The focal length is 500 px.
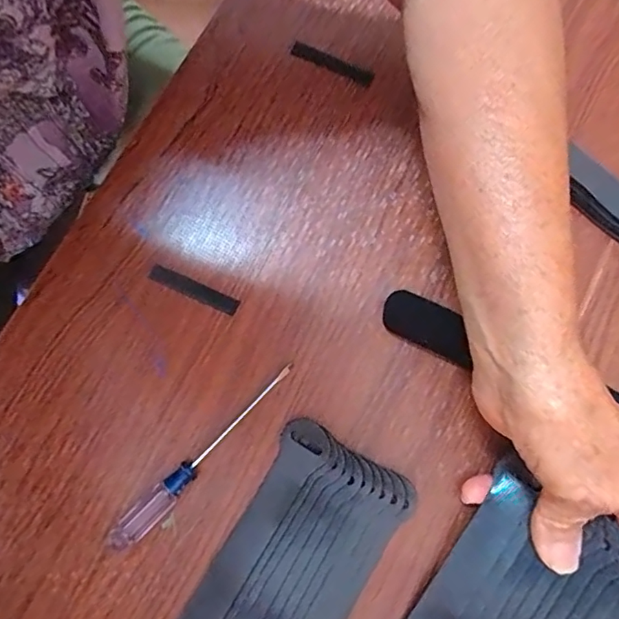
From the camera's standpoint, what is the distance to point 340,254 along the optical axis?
11.73 inches

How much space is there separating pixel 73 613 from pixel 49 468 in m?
0.075

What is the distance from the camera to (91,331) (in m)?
0.287

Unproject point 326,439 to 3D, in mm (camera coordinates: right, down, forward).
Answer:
(9, 70, 269)

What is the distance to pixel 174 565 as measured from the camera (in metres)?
0.265

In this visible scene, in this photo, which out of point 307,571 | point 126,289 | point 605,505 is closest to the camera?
point 605,505

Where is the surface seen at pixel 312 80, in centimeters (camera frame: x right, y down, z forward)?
(0.2, -14.5, 31.9)

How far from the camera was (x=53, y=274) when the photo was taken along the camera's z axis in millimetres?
292

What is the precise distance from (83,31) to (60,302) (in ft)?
0.477

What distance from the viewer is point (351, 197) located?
12.03 inches

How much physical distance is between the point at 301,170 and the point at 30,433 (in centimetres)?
21.4

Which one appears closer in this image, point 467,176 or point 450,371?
point 467,176

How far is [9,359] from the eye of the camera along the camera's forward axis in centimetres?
28.2

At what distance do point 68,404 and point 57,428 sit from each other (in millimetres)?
14

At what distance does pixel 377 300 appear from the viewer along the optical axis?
29.4 centimetres

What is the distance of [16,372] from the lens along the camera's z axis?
281 mm

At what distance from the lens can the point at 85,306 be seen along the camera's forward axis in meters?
0.289

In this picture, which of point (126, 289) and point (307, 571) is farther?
point (126, 289)

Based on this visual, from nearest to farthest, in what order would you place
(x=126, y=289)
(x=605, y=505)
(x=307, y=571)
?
1. (x=605, y=505)
2. (x=307, y=571)
3. (x=126, y=289)

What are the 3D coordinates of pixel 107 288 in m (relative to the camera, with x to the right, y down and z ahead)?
(-0.116, -0.012, 0.290)

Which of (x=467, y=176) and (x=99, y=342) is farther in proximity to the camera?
(x=99, y=342)

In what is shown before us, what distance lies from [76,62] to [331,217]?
0.162 m

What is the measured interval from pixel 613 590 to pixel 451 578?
0.243ft
